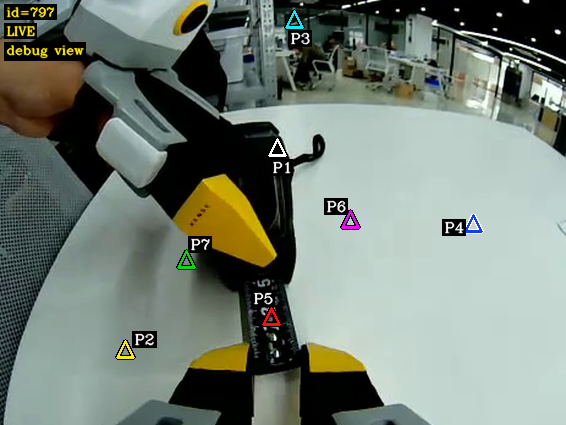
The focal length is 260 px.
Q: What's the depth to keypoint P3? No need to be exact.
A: 433 cm, roughly.
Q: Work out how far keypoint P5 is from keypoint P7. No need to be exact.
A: Looks like 9 cm.
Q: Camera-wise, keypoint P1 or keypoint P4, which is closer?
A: Keypoint P1, I think.
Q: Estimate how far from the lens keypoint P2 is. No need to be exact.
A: Approximately 12 cm.
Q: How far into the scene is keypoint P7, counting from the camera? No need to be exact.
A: It's 18 cm away.
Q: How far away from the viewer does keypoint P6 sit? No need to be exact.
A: Maybe 21 cm.
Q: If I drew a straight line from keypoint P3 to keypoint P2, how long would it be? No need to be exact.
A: I'd say 593 cm.
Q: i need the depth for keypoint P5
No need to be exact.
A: Maybe 12 cm.
